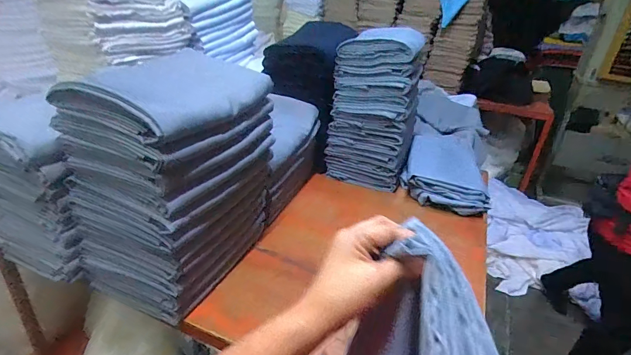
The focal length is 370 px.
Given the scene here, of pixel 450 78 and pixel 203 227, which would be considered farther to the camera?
pixel 450 78

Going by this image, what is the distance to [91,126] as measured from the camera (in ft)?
2.12

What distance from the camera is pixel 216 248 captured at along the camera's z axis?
0.80 metres

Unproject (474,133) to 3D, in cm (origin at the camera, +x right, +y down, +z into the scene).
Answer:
(80.1, -21.9, 186.6)

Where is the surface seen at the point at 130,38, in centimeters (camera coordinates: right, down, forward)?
(-57.1, -42.9, 114.3)

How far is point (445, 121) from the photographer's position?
2.04m

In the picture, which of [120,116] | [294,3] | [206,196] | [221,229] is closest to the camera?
[120,116]

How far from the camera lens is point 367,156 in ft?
4.30

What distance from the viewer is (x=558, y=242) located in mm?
2280

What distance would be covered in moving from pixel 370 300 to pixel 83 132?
60.5 cm

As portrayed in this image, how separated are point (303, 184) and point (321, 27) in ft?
2.00

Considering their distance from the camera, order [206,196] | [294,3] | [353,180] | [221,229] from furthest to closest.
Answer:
[294,3]
[353,180]
[221,229]
[206,196]

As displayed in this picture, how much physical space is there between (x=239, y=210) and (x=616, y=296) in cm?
153.7

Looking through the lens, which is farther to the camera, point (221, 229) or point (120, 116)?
point (221, 229)

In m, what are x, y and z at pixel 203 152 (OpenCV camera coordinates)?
(-0.199, -0.045, 0.663)

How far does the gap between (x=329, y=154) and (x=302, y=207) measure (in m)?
0.26

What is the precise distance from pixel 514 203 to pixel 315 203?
178.5 cm

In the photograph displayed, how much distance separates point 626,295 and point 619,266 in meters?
0.11

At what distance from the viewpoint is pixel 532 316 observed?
6.833 ft

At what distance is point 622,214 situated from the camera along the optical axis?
1.34 metres

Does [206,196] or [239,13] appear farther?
[239,13]

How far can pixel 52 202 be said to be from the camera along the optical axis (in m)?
0.74

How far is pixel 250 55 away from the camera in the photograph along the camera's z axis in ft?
5.85
